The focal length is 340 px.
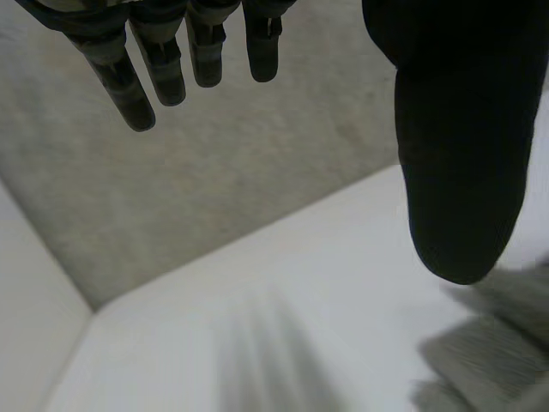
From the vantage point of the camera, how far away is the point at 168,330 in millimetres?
470

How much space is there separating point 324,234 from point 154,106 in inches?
14.40

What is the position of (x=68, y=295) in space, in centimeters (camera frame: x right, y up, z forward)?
(-36.1, -15.1, 58.2)

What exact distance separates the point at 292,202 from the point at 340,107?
0.681 feet

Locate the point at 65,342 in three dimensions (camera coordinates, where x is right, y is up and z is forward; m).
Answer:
(-0.326, -0.209, 0.519)

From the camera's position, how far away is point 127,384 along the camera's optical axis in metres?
0.395

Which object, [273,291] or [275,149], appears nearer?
[273,291]

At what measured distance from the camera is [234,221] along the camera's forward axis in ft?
2.186

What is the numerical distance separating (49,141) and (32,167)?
5.5cm

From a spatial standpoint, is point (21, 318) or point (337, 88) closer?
point (21, 318)

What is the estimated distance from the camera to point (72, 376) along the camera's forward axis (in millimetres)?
462

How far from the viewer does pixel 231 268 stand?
570mm

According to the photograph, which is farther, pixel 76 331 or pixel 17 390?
pixel 76 331

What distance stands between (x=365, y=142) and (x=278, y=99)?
201mm

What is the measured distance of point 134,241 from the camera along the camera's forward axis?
632 millimetres

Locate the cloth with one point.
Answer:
(489,352)

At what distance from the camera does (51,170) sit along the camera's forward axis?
1.878 ft

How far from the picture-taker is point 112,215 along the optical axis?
0.613m
